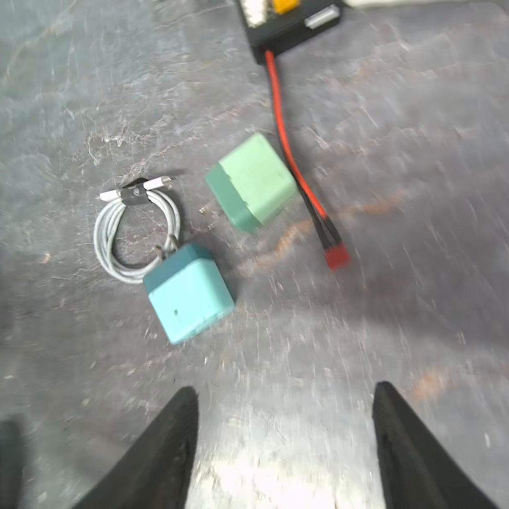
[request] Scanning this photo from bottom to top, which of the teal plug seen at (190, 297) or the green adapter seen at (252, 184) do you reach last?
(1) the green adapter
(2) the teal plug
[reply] (1) the green adapter
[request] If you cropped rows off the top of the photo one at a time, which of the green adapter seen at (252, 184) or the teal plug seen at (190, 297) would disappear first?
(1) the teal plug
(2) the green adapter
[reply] (2) the green adapter
